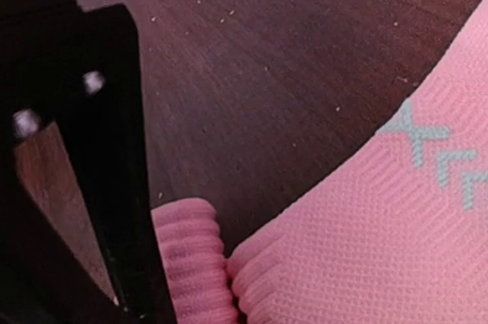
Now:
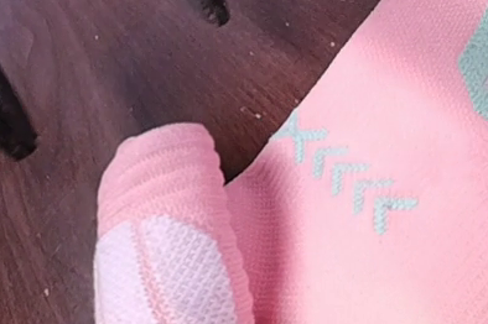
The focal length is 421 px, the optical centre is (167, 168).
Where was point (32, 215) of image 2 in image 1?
hidden
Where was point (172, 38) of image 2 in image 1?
[207, 109]
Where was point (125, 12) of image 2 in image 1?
[158, 64]
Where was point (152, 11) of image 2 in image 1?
[187, 67]
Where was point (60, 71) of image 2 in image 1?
hidden
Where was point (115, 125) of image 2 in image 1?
hidden
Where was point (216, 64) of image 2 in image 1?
[254, 153]
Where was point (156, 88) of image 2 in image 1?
[188, 173]
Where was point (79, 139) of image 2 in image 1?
hidden
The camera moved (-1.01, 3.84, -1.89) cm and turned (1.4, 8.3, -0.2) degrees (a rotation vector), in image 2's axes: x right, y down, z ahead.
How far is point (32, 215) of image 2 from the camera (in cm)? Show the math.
Same point in image 1: hidden, so can't triangulate
Depth by eye ~ 18.2 cm
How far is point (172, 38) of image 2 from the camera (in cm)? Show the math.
Same point in image 1: (207, 109)
Lens distortion: small
Corrected for the turn = (207, 109) rotated by (-1.4, -8.3, 0.2) degrees = (146, 120)
Shift in y = 120 - 38 = 82 px
Pixels from centre = 120 - 168 = -48 px
Depth = (focal length * move down - pixels from centre * move ahead) / shift = (421 * 3.84 - (-48) * (-1.89)) / 82 = (1616.64 - 90.72) / 82 = 1525.92 / 82 = 18.6 cm
